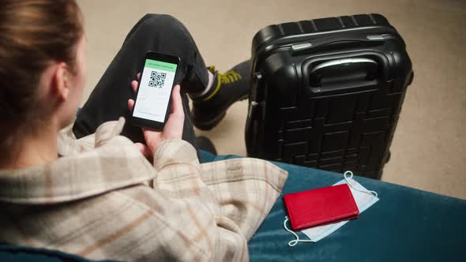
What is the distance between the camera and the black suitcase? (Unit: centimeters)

Approximately 121 cm.

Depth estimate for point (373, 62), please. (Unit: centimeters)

Approximately 120 cm.

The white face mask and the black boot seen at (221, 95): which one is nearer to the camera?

The white face mask.

